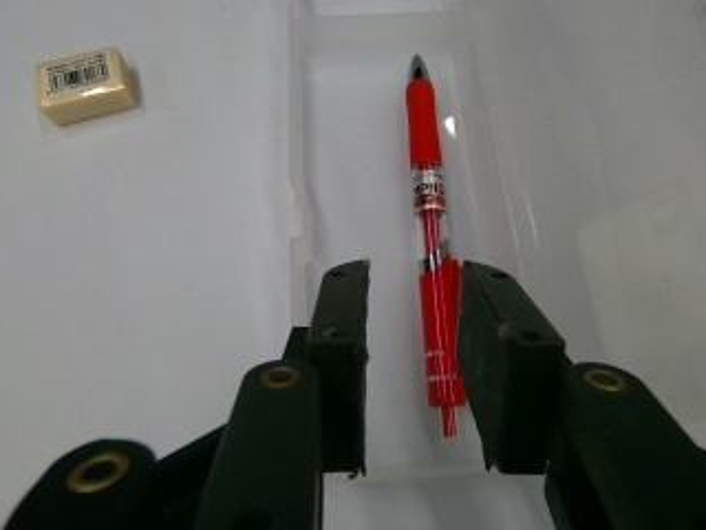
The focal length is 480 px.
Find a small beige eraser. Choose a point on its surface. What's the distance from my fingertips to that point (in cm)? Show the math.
Where the fingertips would meet: pixel (403, 292), depth ≈ 11.2 cm
Small beige eraser: pixel (82, 82), depth ≈ 18.6 cm
Ahead = object depth - fingertip depth = 18.6 - 11.2 = 7.4 cm
Right of the fingertips ≈ -11.9 cm
Down from the fingertips ≈ -7.8 cm
Total distance = √(ahead² + right² + down²) = √(7.4² + (-11.9)² + (-7.8)²) = 16.0 cm
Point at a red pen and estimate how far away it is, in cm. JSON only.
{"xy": [440, 268], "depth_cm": 16.2}
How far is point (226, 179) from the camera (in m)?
0.186
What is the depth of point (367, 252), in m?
0.176
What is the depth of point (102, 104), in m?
0.191
